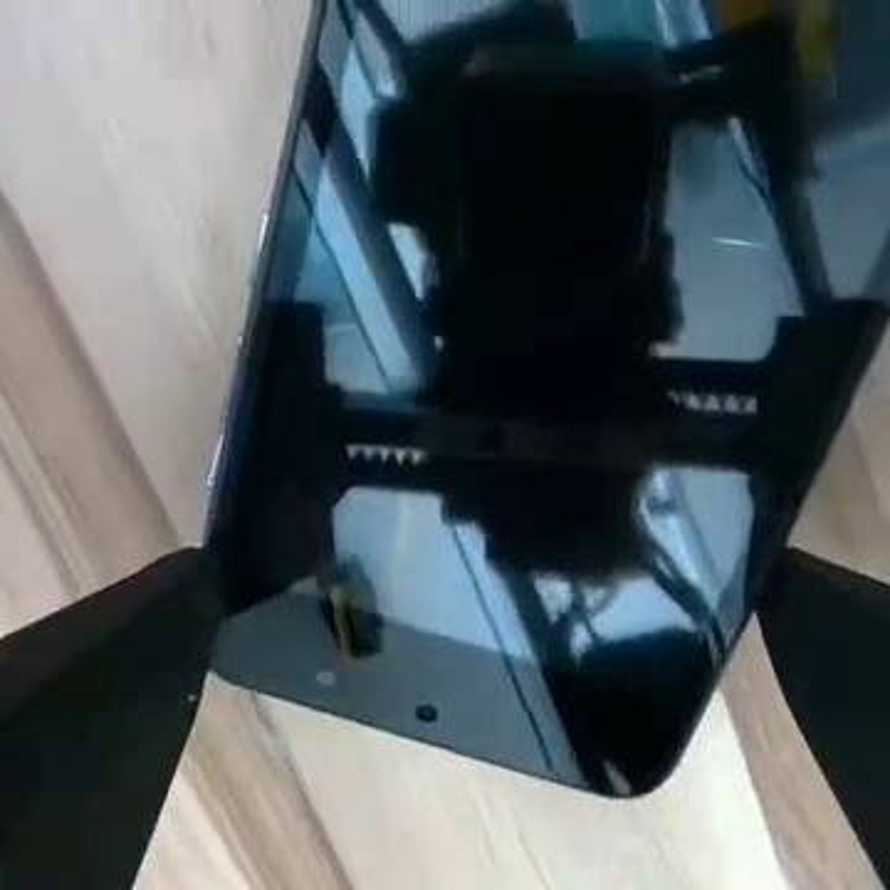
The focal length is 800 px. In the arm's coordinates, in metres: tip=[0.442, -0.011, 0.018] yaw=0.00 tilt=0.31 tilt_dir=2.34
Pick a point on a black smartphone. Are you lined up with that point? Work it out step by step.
Black smartphone: pixel (577, 372)
Going straight down, the gripper lands at: (496, 592)
Gap right in the image ≈ 0.010 m
Gap up in the image ≈ 0.031 m
Image right, in the arm's axes = (cos(yaw), sin(yaw)) = (cos(0.00), sin(0.00)) = (1.000, 0.000)
Image up, in the arm's axes = (-sin(yaw), cos(yaw)) = (0.000, 1.000)
Move = gap right × image right + gap up × image up = 0.010 × (1.000, 0.000) + 0.031 × (0.000, 1.000) = (0.010, 0.031) m
New position = tip + move = (0.442, -0.011) + (0.010, 0.031) = (0.452, 0.020) m
Length of the move = √(0.010² + 0.031²) = 0.033 m
Lined up (within 0.02 m)? 0.033 ≥ 0.02, so no
